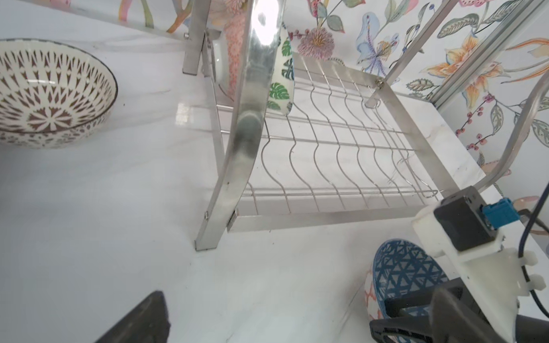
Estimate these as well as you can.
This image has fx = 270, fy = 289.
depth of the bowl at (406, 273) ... 31 centimeters
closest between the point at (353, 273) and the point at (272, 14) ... the point at (272, 14)
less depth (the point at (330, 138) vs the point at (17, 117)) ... the point at (17, 117)
